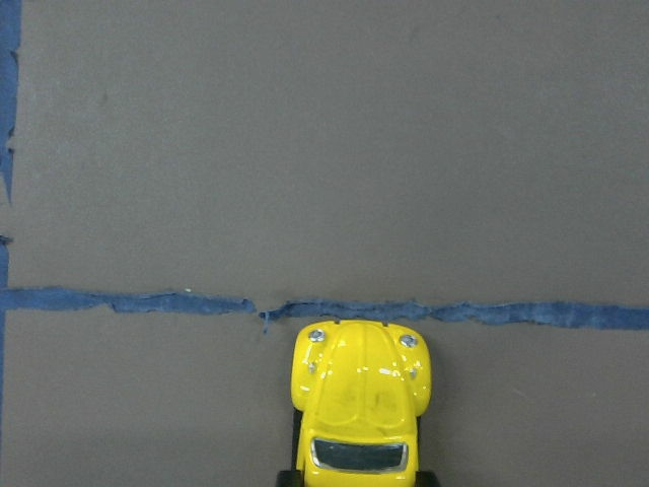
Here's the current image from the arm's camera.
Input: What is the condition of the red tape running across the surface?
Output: The tape is blue, with ragged edges.
Input: Give the depth of the point at (142, 190) relative to the camera. Report lengths in meters.
Output: 0.187
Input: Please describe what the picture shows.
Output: The picture shows a yellow toy car on a plain grey-brown surface marked with worn strips of blue tape.
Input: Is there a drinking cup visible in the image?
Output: No, there is not.
Input: closer to camera: the point at (16, 91) or the yellow beetle toy car at (361, 406)?
Output: yellow beetle toy car at (361, 406)
